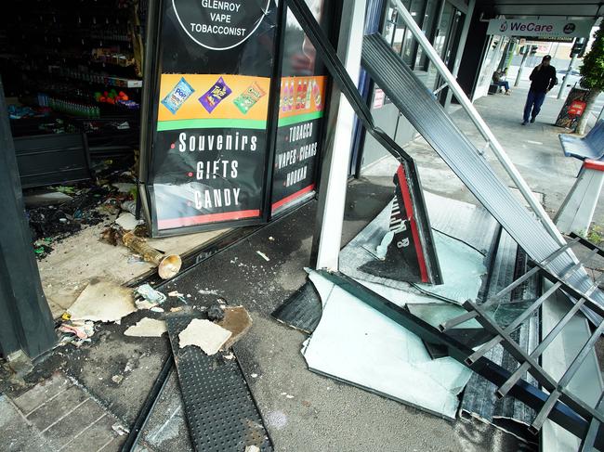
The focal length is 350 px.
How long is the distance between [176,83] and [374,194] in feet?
10.7

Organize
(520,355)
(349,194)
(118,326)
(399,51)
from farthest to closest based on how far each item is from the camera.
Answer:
1. (399,51)
2. (349,194)
3. (118,326)
4. (520,355)

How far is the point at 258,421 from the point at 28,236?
1.59 m

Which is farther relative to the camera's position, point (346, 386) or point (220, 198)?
point (220, 198)

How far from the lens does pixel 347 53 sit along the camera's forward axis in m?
2.60

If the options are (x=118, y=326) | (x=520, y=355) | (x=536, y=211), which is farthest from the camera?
(x=536, y=211)

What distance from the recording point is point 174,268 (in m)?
2.97

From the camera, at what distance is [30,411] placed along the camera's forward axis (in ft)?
6.18

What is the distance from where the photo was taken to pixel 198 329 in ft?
8.03

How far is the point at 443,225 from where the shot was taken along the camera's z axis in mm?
4422

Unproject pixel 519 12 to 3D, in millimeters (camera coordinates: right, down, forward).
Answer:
(7691, -7543, 12523)

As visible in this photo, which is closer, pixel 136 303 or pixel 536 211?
pixel 136 303

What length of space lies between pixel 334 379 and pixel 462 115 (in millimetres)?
11767

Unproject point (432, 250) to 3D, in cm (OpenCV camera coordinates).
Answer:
(113, 21, 306)

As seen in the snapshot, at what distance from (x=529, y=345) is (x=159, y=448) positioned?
2.52m

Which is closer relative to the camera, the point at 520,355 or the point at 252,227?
the point at 520,355

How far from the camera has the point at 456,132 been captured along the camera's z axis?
10.3 feet

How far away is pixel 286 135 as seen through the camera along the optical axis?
3783mm

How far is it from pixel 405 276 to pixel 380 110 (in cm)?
363

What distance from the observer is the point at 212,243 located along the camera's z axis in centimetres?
351

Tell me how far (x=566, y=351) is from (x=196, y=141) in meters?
3.30

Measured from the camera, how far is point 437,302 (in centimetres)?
302

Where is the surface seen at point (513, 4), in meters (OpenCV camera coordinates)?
(6.62, -6.95, 11.11)
